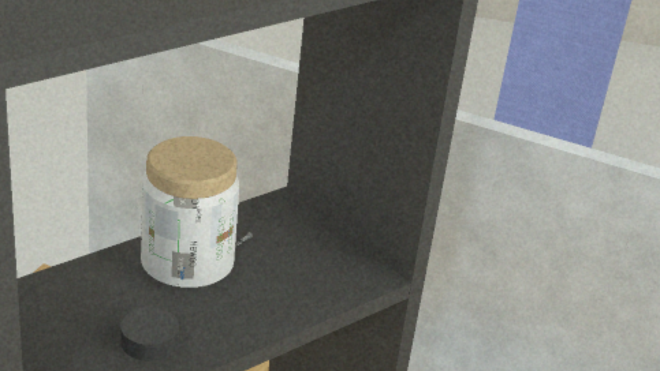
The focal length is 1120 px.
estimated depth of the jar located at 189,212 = 77.7cm
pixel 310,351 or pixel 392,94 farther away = Pixel 310,351
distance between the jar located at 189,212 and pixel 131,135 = 51.9cm
